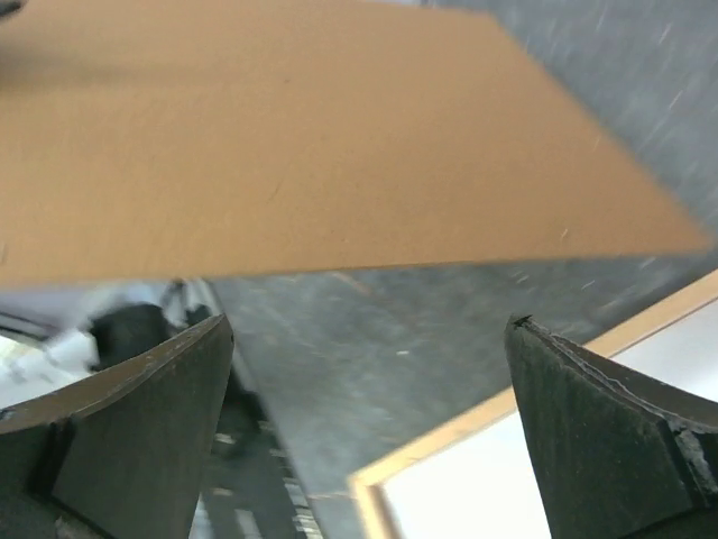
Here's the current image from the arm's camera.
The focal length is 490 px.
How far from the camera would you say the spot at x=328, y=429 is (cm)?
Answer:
around 48.1 centimetres
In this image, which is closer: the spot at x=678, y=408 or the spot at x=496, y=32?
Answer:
the spot at x=678, y=408
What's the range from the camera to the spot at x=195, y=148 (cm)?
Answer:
around 22.2 centimetres
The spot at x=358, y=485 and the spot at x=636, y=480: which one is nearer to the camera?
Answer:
the spot at x=636, y=480
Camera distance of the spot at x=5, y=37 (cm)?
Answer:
around 25.9 centimetres
